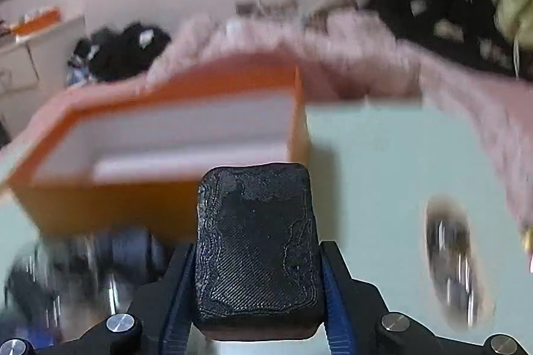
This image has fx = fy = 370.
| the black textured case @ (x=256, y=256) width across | 3.6 cm. |
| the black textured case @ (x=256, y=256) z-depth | 10.6 cm. |
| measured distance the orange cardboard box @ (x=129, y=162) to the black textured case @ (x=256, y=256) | 29.4 cm. |
